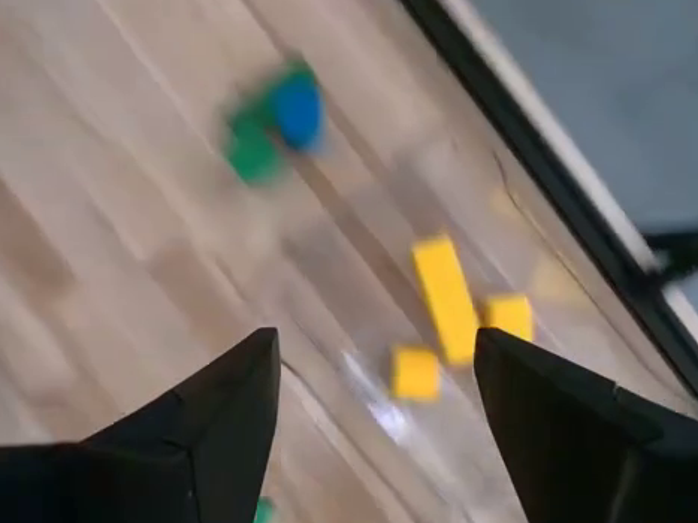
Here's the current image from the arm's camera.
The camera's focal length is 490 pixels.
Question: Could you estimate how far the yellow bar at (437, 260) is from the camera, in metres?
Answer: 0.36 metres.

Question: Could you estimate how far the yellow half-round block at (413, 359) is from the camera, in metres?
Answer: 0.35 metres.

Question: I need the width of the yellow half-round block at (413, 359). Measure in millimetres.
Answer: 33 millimetres.

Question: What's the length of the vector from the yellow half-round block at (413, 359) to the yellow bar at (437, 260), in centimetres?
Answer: 7 centimetres.

